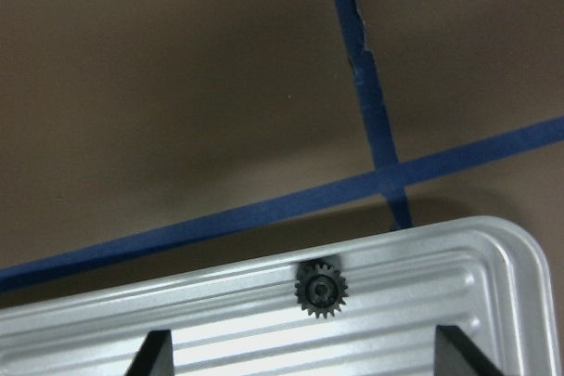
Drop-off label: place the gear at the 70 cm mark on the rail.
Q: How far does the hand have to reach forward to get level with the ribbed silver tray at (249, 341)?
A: about 1.0 in
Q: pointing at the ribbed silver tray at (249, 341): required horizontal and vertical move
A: 0.8 in left, 0.5 in down
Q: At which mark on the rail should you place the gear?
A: The 70 cm mark.
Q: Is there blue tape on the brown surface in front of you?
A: Yes, there is.
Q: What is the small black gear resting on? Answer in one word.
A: Tray
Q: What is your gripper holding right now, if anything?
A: Your gripper isn't holding anything; its fingers are apart with nothing between their tips.
